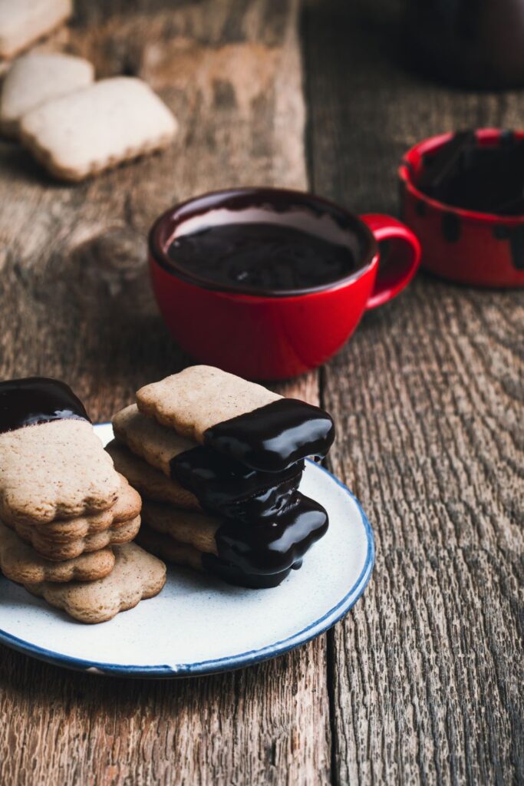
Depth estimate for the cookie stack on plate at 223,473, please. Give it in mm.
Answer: 434mm.
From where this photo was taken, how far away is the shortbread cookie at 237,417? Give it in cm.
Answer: 43.8cm.
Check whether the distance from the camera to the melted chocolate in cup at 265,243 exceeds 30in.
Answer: No.
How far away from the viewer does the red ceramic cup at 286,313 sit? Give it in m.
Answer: 0.537m.
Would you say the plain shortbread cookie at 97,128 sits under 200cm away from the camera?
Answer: Yes.
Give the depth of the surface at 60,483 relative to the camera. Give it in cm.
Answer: 42.1cm.
